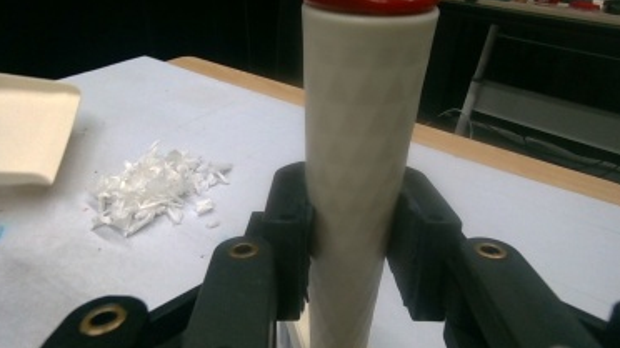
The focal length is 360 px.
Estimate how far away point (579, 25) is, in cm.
90.8
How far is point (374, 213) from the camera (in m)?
0.08
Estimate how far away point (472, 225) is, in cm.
34.4
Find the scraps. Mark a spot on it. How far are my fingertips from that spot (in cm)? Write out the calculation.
Where the fingertips would meet: at (346, 204), depth ≈ 11.2 cm
Scraps: at (152, 187), depth ≈ 35.4 cm
Forward = object depth - fingertip depth = 35.4 - 11.2 = 24.2 cm
Right of the fingertips ≈ -17.0 cm
Down from the fingertips ≈ -0.2 cm
Straight-line distance = sqrt(forward^2 + right^2 + down^2) = sqrt(24.2^2 + (-17.0)^2 + (-0.2)^2) = 29.6 cm
